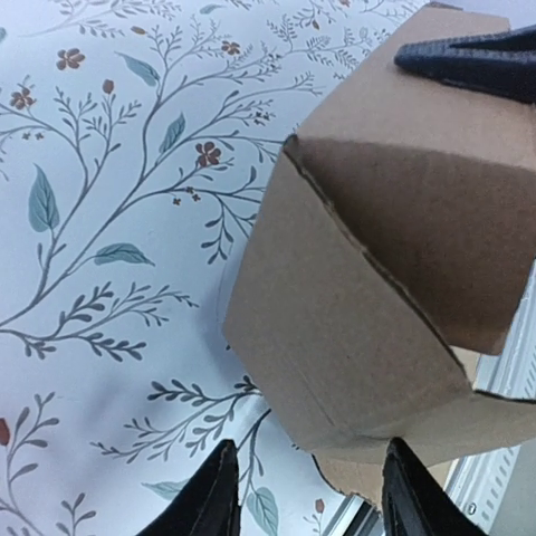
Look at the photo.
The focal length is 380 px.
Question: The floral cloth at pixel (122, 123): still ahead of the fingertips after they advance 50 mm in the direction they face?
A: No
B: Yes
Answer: B

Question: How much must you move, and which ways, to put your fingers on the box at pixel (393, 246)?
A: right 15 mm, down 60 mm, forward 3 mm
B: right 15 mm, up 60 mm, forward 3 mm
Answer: B

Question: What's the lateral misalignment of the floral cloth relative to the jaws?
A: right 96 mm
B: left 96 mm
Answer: B

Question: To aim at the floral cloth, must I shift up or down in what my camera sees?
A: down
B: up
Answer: B

